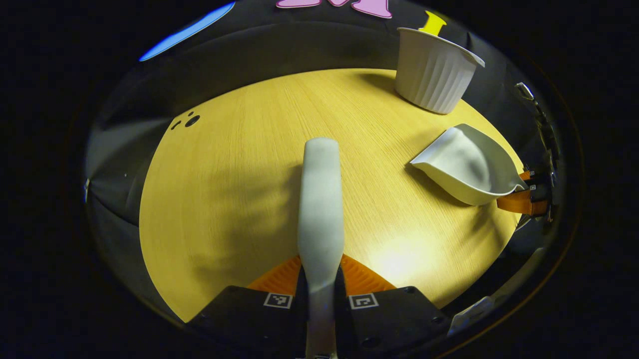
Could you estimate how far the spot at (181, 173) is from the camera (meters)? Leave out the unit.
0.216
What is the direct line distance between the spot at (390, 133) and the spot at (197, 146) (meters)? Leave out the unit.
0.361
Distance from camera: which is greater, the spot at (428, 243) or the spot at (390, 133)?
spot at (390, 133)
For this photo, is the spot at (358, 160) or the spot at (197, 146) closer to the camera?
spot at (358, 160)
Calculate the distance from the spot at (285, 143) to the spot at (194, 204). Use meters. Leave out the unit.
0.178
Report the point-to-point distance between the spot at (181, 173) and the spot at (358, 160). Use meters. Leave out the unit.
0.309
Give the depth of the spot at (285, 143) relative to the camera. Use meters. Leave out the unit.
0.228
How far into the scene is the spot at (194, 204), counting from the camera (meters)? Leave out the unit.
0.186
